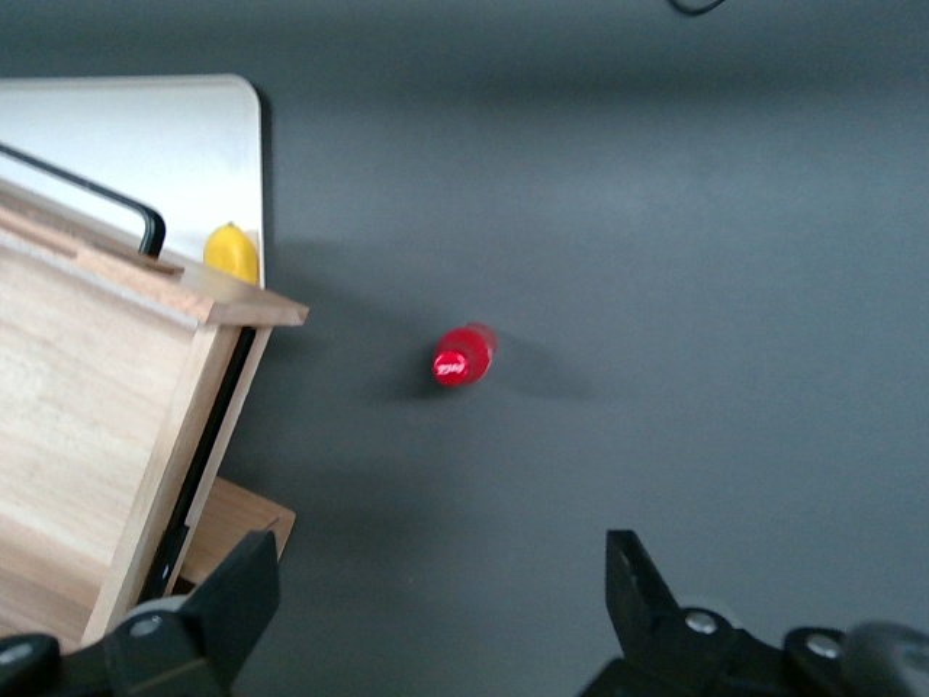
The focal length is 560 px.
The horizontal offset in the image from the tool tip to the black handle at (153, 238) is 0.20 meters to the left.
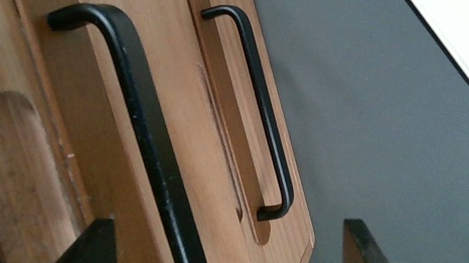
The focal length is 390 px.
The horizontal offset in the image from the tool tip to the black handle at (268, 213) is 0.02 meters to the right.
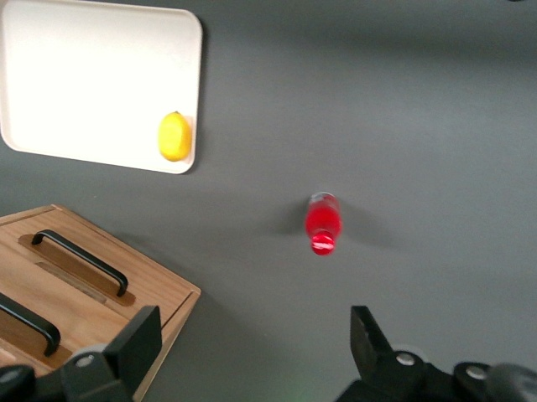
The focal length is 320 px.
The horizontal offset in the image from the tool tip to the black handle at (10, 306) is 0.29 meters to the left.
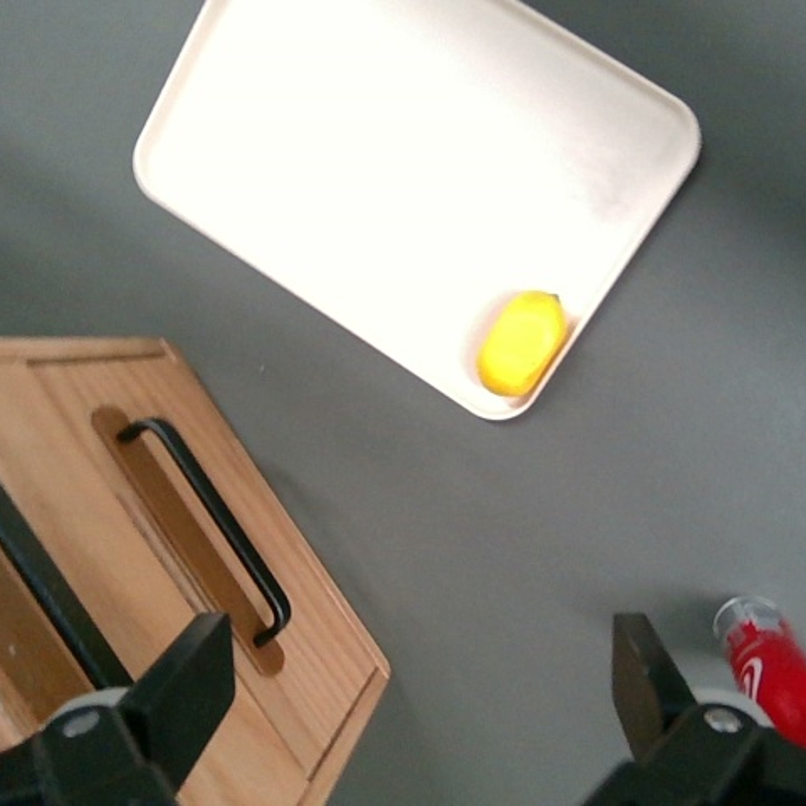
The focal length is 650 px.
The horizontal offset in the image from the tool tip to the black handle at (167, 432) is 0.18 meters to the left.
